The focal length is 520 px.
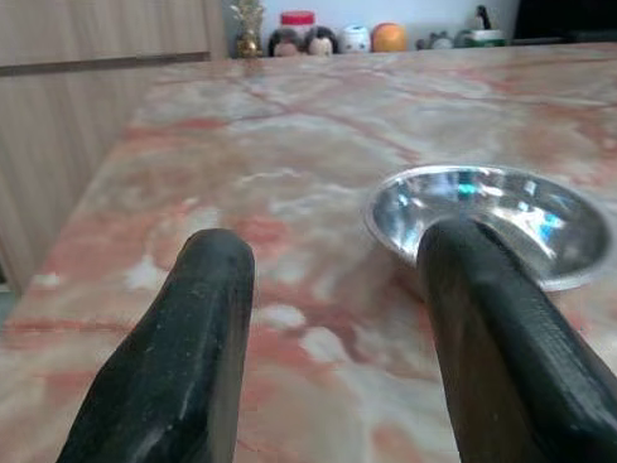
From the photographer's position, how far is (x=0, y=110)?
1005mm

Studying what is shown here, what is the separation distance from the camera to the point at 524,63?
2.780ft

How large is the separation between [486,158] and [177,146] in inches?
12.61

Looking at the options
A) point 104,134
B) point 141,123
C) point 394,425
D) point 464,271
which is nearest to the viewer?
point 464,271

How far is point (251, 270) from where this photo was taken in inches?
4.03

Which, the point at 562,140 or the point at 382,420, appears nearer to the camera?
the point at 382,420

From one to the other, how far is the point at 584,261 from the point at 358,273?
132mm

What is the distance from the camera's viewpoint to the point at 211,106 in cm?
67.9

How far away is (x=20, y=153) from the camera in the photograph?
1056 mm

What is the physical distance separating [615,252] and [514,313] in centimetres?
24.2

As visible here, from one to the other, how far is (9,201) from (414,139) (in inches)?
37.43

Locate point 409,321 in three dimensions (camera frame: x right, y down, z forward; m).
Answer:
(0.058, 0.052, 0.297)

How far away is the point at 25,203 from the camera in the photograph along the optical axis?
3.673 feet

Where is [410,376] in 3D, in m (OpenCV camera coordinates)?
(0.052, 0.074, 0.262)

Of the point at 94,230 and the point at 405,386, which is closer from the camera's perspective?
the point at 405,386

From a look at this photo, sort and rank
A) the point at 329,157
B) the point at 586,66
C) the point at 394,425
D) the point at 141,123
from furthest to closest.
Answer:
the point at 586,66 > the point at 141,123 > the point at 329,157 > the point at 394,425

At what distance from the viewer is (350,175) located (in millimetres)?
473

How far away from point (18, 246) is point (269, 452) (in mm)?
1155

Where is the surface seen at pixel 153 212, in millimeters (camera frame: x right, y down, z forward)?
(-128, -15, 423)

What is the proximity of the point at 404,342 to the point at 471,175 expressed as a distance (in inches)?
5.28

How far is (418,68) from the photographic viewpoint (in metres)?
0.82

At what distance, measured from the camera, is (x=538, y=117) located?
60.0 centimetres

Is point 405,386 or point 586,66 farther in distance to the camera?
point 586,66
